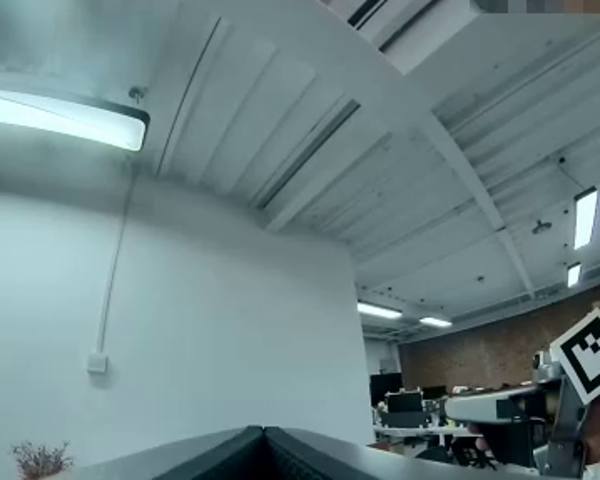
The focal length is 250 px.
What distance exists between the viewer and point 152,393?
964 millimetres

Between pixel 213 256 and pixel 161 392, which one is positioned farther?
pixel 213 256

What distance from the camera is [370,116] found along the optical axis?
59.07 inches

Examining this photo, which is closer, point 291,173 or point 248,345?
point 248,345

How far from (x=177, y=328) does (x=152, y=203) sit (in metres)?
0.883

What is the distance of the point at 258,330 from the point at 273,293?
1.057 ft

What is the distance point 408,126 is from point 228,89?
98.0cm

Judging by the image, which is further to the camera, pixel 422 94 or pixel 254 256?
pixel 254 256

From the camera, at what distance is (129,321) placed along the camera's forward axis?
108.8 centimetres

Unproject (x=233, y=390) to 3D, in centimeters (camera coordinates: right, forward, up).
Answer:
(-37.2, 122.6, -85.1)

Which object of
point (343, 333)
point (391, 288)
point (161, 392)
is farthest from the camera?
point (391, 288)

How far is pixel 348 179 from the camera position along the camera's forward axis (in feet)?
6.596

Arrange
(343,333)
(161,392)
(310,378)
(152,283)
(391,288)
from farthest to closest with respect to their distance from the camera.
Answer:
(391,288) > (343,333) > (310,378) > (152,283) > (161,392)

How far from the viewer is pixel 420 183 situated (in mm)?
2055

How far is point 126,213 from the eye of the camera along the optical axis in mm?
1404

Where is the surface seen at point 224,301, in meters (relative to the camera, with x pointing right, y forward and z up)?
(-0.475, 1.509, -0.382)

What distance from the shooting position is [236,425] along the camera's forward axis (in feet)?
3.677

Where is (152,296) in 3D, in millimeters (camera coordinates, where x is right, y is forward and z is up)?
(-824, 1241, -292)

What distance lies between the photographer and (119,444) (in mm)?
731

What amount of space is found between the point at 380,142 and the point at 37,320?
89.62 inches

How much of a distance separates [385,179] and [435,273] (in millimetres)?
2041

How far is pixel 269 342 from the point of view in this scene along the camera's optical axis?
5.103 feet

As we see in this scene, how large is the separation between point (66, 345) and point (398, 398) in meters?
4.337
